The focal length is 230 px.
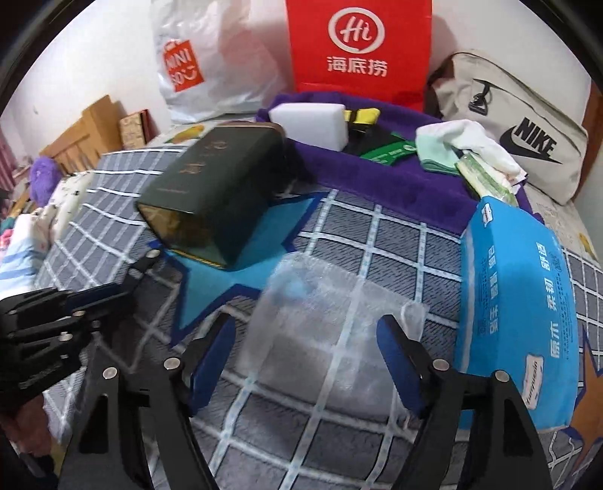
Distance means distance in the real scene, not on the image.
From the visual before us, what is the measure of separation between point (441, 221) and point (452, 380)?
15.1 centimetres

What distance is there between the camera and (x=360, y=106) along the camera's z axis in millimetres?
302

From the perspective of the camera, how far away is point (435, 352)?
124 mm

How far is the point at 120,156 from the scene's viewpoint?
283 millimetres

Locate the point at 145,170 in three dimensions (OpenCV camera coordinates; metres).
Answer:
(-0.227, -0.121, 0.254)

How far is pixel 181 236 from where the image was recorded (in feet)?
0.492

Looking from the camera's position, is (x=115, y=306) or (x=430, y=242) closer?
(x=115, y=306)

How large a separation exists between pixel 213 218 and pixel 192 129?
0.341 meters

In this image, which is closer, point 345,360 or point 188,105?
point 345,360

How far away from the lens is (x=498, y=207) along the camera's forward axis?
0.392 ft

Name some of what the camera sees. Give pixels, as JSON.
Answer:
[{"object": "clear bubble-wrap pouch", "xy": [332, 319]}]

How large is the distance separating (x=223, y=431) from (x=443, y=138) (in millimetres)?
350

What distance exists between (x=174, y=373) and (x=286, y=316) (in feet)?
0.292

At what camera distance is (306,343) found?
13.4 cm

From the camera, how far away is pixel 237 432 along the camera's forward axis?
0.326ft

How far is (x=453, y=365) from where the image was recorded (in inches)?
4.52

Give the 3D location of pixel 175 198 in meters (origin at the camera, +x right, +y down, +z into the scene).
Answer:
(-0.083, -0.037, 0.128)
